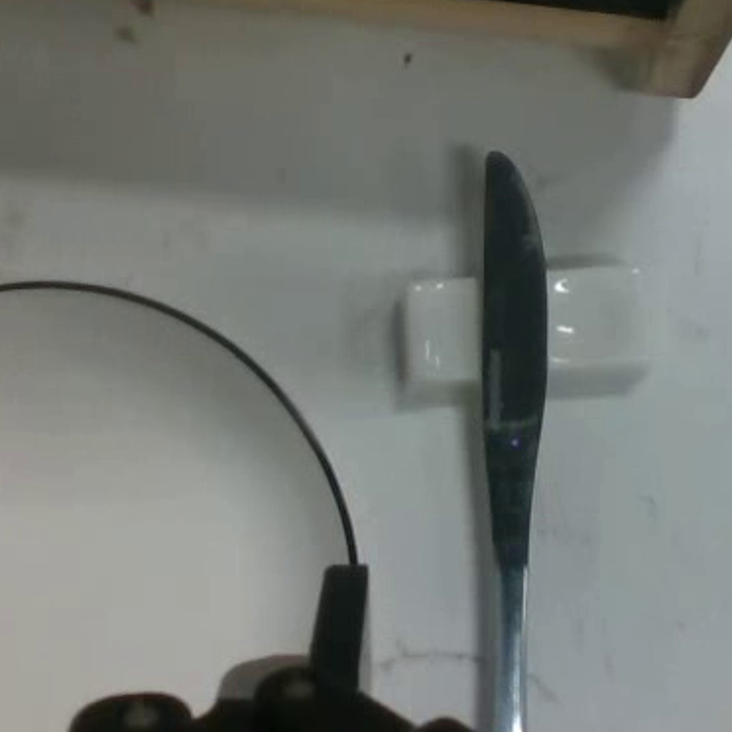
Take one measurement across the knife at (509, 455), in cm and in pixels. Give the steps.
Actual size ≈ 1.5 cm
Endpoints: (485, 455), (536, 455)
Size in pixels = 536 − 485 = 51 px
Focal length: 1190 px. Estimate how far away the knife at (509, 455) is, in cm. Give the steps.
Depth = focal length × actual size ÷ size in pixels = 1190 × 1.5 ÷ 51 = 35.0 cm
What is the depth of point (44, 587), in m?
0.350
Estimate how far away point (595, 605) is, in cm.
35.1
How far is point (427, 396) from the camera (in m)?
0.360
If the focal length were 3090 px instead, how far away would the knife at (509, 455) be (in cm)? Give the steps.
Depth = focal length × actual size ÷ size in pixels = 3090 × 1.5 ÷ 51 = 90.9 cm
